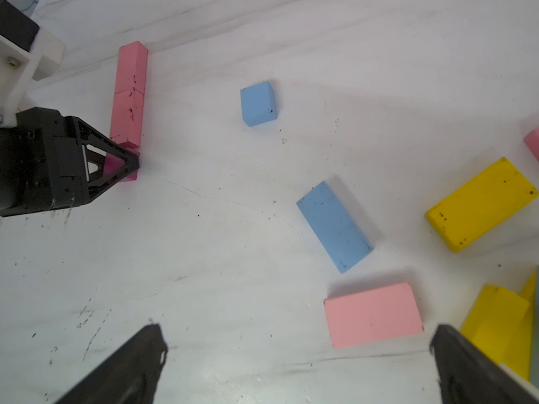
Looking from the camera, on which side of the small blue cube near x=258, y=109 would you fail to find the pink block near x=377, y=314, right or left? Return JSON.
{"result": "left"}
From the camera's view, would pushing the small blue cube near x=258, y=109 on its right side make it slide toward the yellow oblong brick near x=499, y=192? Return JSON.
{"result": "no"}
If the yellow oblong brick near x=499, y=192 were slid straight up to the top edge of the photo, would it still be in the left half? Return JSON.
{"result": "no"}
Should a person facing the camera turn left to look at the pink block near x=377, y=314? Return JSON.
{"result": "yes"}
